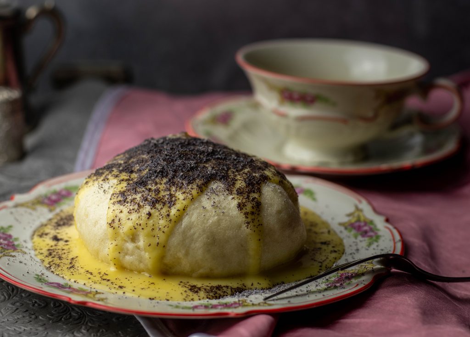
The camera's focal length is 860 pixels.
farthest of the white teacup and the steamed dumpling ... white teacup
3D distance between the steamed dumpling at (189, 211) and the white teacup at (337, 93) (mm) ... 146
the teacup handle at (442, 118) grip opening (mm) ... 26
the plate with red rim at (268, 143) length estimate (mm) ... 154
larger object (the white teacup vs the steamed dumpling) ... white teacup
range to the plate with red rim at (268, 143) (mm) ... 503
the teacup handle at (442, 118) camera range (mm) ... 499
